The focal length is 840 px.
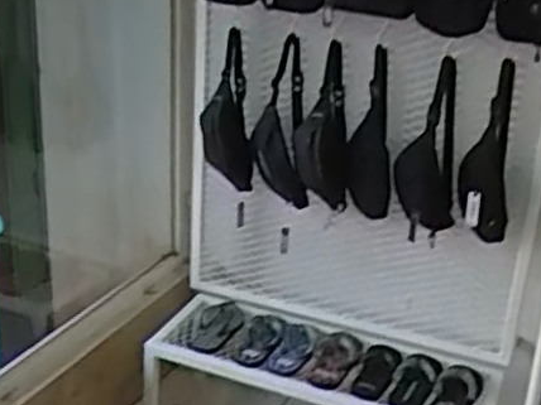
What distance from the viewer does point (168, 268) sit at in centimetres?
255.6

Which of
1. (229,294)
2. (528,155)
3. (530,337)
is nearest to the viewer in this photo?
(528,155)

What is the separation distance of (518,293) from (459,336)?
0.211m

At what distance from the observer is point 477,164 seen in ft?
6.720

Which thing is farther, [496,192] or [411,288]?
[411,288]

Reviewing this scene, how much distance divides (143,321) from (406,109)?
91.3 centimetres

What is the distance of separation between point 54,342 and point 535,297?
1.226 meters

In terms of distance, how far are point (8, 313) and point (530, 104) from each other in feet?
4.946

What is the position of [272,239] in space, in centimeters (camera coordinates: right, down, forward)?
(0.5, 10.4, 237.8)

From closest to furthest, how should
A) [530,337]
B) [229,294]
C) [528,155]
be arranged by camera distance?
[528,155] < [530,337] < [229,294]

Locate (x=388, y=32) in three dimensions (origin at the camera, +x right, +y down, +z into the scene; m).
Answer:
(0.280, -0.405, 1.987)

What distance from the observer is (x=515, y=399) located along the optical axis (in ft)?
6.999

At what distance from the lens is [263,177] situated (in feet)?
7.341

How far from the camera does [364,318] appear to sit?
7.542ft

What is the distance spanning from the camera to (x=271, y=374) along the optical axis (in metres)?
2.177

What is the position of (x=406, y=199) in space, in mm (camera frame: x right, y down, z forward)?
(350, -6, 2154)

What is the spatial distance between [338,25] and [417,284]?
0.715 meters

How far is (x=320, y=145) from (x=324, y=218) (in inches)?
8.06

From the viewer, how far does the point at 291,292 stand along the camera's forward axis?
2385mm

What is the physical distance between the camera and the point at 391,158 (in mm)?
2151

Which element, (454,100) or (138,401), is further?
(138,401)

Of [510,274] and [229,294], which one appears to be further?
[229,294]

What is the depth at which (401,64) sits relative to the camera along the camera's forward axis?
79.43 inches
